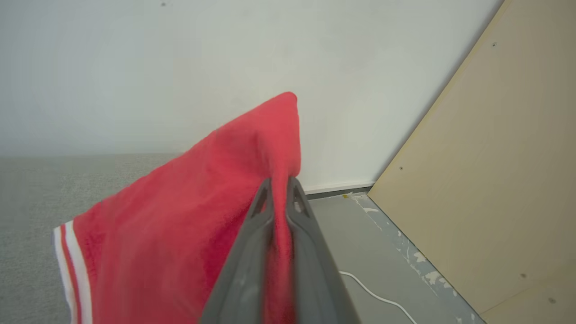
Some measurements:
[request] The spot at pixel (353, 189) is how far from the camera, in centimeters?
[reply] around 103.4 centimetres
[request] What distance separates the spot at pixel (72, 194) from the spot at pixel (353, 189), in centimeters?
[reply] around 96.3 centimetres
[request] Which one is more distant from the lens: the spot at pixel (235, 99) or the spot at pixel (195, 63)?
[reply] the spot at pixel (235, 99)
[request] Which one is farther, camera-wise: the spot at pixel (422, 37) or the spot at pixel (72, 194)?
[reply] the spot at pixel (422, 37)
